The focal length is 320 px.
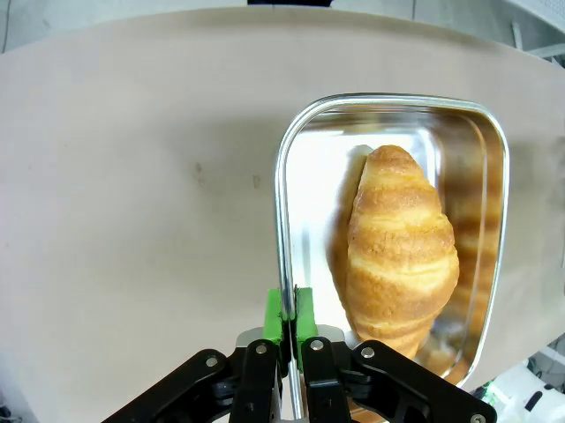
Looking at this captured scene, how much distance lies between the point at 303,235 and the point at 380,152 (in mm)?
61

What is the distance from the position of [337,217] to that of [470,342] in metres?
0.123

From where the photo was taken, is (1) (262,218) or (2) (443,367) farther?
(1) (262,218)

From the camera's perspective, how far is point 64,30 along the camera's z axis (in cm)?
93.1

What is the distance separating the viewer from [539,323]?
0.482 meters

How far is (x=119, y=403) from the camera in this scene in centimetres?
32.2

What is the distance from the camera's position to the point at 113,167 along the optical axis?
286 millimetres

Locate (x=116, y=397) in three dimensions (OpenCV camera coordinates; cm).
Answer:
(-21.0, 22.8, 32.0)

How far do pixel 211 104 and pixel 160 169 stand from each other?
81 millimetres

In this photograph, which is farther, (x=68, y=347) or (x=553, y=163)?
(x=553, y=163)

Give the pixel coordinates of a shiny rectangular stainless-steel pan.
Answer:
(305,142)

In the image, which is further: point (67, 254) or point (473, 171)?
point (67, 254)

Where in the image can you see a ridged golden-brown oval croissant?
(402,256)

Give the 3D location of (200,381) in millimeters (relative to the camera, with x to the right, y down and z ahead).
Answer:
(-25, 51, 87)

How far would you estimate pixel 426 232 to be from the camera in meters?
0.152

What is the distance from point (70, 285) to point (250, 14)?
0.350m

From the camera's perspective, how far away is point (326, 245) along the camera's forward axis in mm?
178

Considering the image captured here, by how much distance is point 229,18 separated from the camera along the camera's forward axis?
0.286m

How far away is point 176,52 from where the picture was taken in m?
0.281
